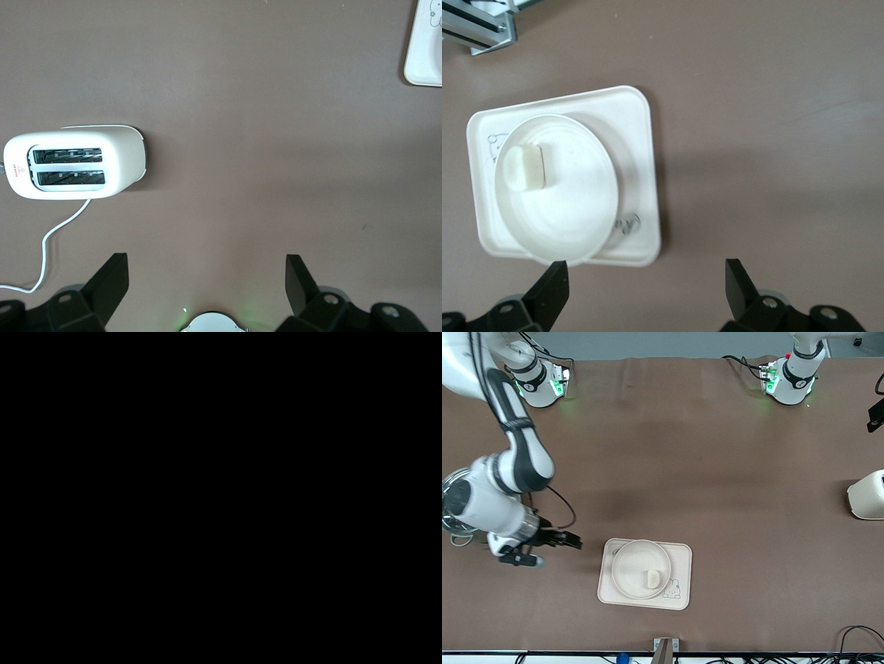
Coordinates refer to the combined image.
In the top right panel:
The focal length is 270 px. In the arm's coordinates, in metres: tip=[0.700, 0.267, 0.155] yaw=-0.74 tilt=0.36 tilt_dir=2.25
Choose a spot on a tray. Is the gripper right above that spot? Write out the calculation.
Tray: at (640, 117)
Going straight down, the gripper lands at: (701, 210)
Error right in the image ≈ -0.072 m
Error up in the image ≈ 0.108 m
Image right, in the arm's axes = (cos(yaw), sin(yaw)) = (cos(-0.74), sin(-0.74)) = (0.738, -0.674)
Image up, in the arm's axes = (-sin(yaw), cos(yaw)) = (0.674, 0.738)
Move = error right × image right + error up × image up = -0.072 × (0.738, -0.674) + 0.108 × (0.674, 0.738) = (0.020, 0.128) m
Target = tip + move = (0.700, 0.267) + (0.020, 0.128) = (0.720, 0.395) m
Length of the move = √(0.020² + 0.128²) = 0.130 m
Lined up (within 0.02 m)? 0.130 ≥ 0.02, so no
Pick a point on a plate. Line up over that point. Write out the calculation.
Plate: at (574, 208)
Going straight down, the gripper lands at: (701, 210)
Error right in the image ≈ -0.172 m
Error up in the image ≈ -0.008 m
Image right, in the arm's axes = (cos(yaw), sin(yaw)) = (cos(-0.74), sin(-0.74)) = (0.738, -0.674)
Image up, in the arm's axes = (-sin(yaw), cos(yaw)) = (0.674, 0.738)
Move = error right × image right + error up × image up = -0.172 × (0.738, -0.674) + (-0.008) × (0.674, 0.738) = (-0.132, 0.110) m
Target = tip + move = (0.700, 0.267) + (-0.132, 0.110) = (0.568, 0.377) m
Length of the move = √((-0.132)² + 0.110²) = 0.172 m
Already lined up (within 0.02 m)? 0.172 ≥ 0.02, so no
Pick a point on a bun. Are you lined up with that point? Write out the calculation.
Bun: at (525, 166)
Going straight down, the gripper lands at: (701, 210)
Error right in the image ≈ -0.241 m
Error up in the image ≈ 0.050 m
Image right, in the arm's axes = (cos(yaw), sin(yaw)) = (cos(-0.74), sin(-0.74)) = (0.738, -0.674)
Image up, in the arm's axes = (-sin(yaw), cos(yaw)) = (0.674, 0.738)
Move = error right × image right + error up × image up = -0.241 × (0.738, -0.674) + 0.050 × (0.674, 0.738) = (-0.144, 0.199) m
Target = tip + move = (0.700, 0.267) + (-0.144, 0.199) = (0.556, 0.466) m
Length of the move = √((-0.144)² + 0.199²) = 0.246 m
Lined up (within 0.02 m)? 0.246 ≥ 0.02, so no
